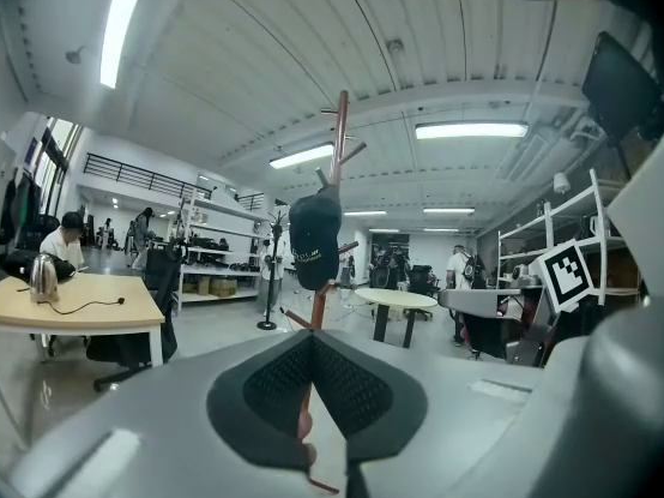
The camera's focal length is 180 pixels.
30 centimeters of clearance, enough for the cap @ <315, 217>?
Yes.
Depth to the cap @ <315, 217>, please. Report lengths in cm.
39.2
